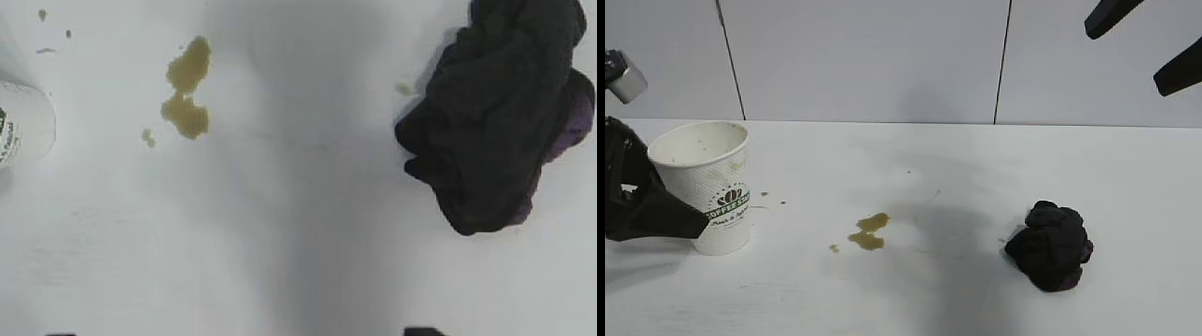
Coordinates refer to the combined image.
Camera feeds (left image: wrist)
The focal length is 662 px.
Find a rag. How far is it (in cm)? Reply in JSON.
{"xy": [495, 95], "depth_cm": 27.1}
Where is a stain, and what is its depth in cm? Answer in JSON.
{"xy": [186, 88], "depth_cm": 41.3}
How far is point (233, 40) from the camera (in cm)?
39.2
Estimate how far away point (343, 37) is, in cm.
35.2
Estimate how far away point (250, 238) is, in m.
0.392
